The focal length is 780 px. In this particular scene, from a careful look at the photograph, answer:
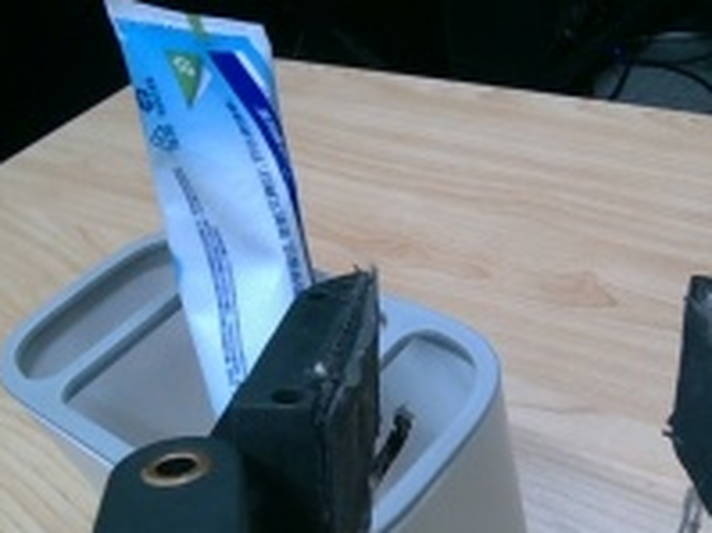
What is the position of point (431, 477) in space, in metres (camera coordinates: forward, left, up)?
(0.163, -0.016, -0.045)

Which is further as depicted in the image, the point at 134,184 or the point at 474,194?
the point at 134,184

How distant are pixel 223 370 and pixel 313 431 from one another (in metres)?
0.151

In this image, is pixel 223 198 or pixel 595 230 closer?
pixel 223 198

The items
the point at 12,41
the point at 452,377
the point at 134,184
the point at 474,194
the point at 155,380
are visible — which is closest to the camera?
the point at 452,377

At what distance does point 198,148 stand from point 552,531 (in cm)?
17.7

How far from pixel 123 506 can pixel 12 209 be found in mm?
553

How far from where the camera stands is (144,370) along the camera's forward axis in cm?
24.2

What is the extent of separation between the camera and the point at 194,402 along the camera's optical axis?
0.258 m

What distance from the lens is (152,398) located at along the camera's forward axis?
247mm

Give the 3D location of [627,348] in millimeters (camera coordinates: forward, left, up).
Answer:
(326, -119, -36)

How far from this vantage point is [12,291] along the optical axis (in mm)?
491

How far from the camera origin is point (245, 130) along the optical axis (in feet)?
0.703

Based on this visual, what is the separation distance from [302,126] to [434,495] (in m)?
0.432

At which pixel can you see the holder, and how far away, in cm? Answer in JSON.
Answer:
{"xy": [427, 488], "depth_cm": 16.3}

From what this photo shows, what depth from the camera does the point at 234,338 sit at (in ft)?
0.724

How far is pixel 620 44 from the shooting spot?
185.8 centimetres

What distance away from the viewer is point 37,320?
9.94 inches
